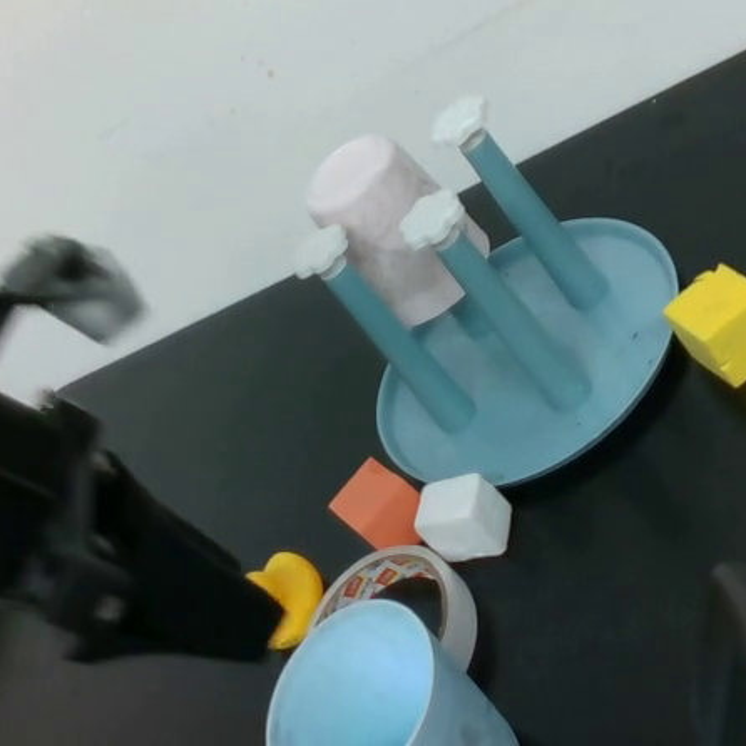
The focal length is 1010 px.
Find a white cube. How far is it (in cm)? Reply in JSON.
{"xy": [462, 516], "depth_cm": 38.7}
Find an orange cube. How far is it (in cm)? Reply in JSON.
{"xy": [375, 502], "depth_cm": 42.7}
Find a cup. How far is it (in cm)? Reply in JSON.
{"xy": [375, 688], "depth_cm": 33.5}
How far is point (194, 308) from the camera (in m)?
0.732
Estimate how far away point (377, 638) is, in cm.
33.5
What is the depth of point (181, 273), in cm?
70.7
